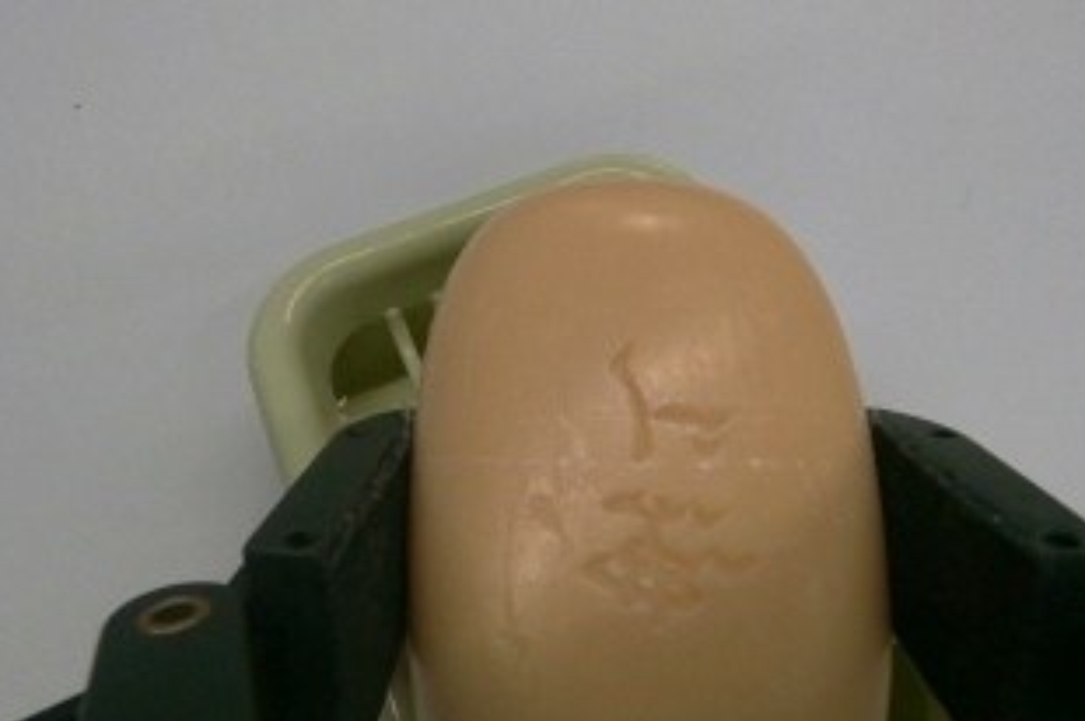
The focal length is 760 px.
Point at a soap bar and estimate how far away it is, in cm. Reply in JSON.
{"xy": [649, 603], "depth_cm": 7.4}
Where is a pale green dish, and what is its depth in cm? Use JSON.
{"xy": [351, 306], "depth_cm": 13.2}
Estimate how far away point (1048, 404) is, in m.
0.156
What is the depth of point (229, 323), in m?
0.161
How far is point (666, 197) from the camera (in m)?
0.093
